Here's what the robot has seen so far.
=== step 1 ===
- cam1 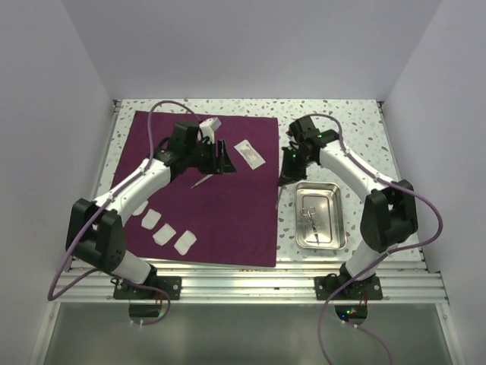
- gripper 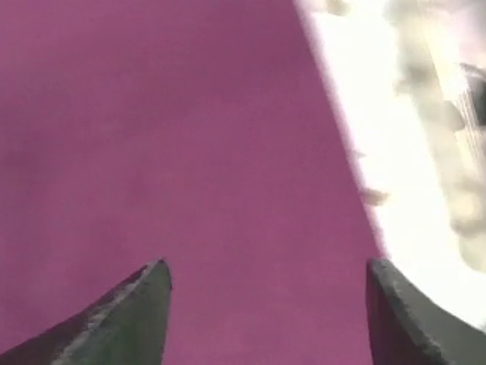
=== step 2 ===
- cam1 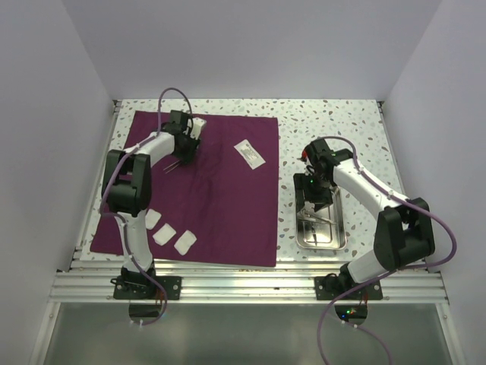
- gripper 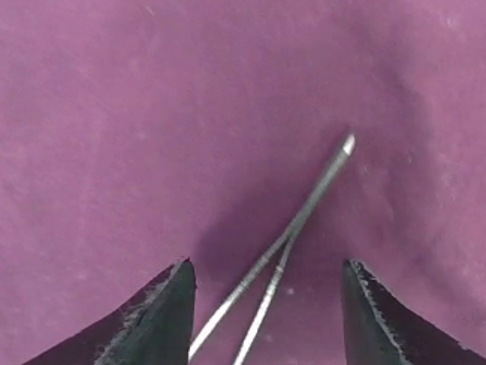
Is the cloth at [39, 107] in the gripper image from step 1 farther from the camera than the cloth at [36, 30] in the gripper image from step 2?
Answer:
Yep
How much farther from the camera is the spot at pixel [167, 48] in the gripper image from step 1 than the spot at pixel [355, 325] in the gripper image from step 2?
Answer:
0.176 m
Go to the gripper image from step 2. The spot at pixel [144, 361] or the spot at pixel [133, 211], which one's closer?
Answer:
The spot at pixel [144, 361]
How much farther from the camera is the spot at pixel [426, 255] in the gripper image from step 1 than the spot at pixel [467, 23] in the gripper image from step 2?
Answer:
0.277 m
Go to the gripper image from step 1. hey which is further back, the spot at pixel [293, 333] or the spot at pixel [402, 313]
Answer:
The spot at pixel [293, 333]
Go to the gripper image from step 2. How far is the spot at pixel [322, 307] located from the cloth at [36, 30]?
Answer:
0.101 m
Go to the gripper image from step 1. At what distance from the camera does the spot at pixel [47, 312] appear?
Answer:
0.272 m
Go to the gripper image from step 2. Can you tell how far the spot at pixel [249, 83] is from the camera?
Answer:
0.140 m
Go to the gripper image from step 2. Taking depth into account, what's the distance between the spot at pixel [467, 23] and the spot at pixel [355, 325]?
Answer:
0.070 m
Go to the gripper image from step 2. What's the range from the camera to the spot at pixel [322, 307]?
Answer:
0.156 m
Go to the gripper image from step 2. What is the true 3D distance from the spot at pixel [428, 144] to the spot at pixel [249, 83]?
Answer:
0.045 m
